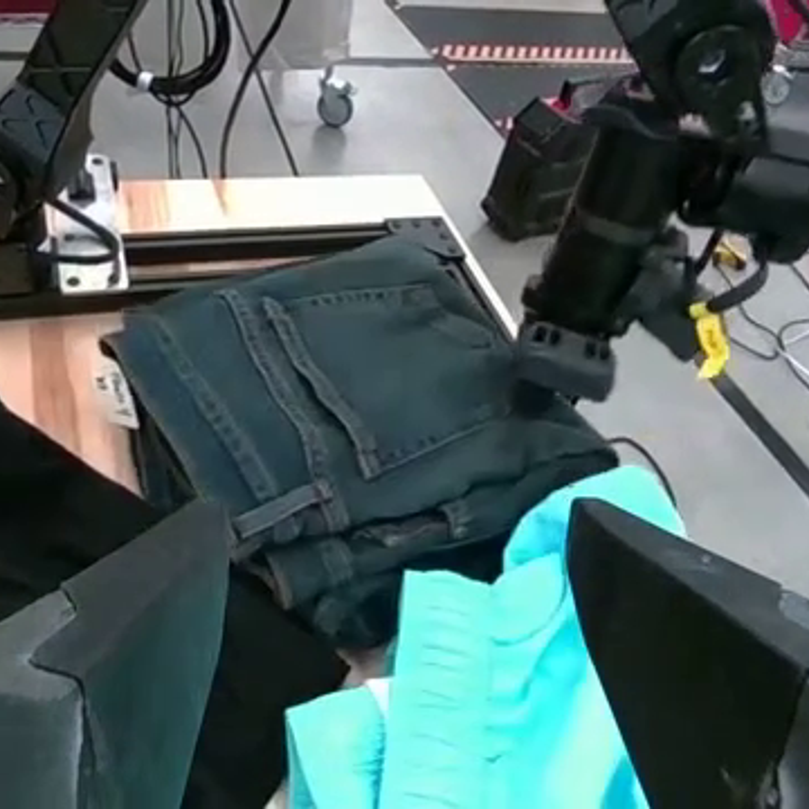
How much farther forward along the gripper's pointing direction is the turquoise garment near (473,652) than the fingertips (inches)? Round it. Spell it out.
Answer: eight inches
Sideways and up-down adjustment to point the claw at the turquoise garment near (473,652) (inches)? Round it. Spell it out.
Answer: right by two inches; down by seven inches
